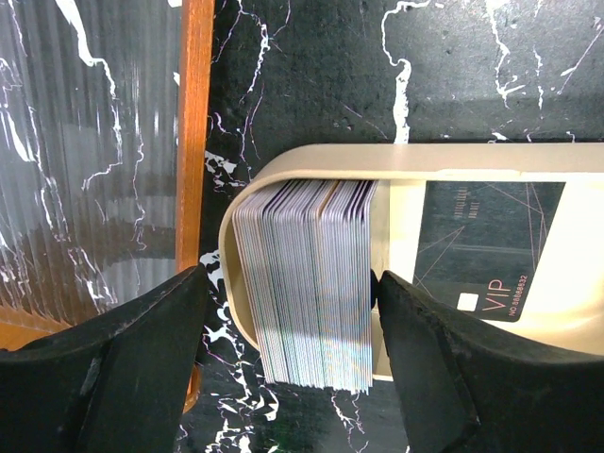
point (313, 33) camera range: 15 cm
farthest of point (35, 119) and point (202, 146): Point (35, 119)
depth at point (241, 184): 19 cm
